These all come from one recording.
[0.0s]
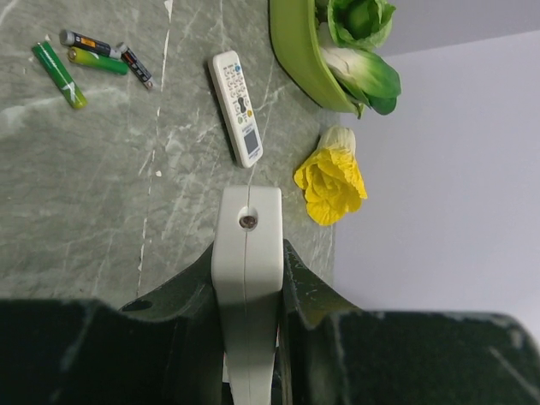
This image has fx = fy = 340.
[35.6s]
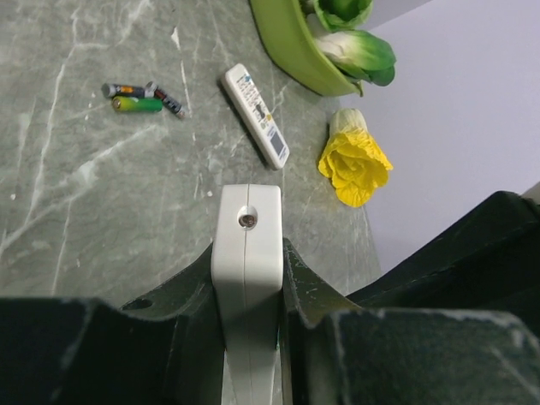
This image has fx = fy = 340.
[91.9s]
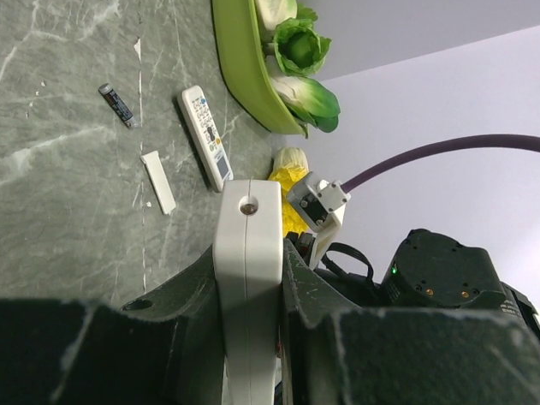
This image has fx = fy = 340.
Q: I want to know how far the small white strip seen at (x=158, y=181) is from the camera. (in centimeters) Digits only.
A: 33.6
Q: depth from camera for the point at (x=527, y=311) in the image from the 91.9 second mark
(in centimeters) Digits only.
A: 28.6
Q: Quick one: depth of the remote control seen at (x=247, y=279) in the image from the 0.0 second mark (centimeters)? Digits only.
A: 9.1
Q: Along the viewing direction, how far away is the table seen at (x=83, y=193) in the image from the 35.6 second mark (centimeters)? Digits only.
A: 21.3
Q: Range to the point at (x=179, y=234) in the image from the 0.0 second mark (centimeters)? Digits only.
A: 33.1
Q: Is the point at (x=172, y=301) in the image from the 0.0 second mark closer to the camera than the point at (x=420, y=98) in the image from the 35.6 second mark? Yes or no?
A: Yes
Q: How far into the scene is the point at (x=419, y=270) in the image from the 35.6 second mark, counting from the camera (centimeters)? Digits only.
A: 16.8
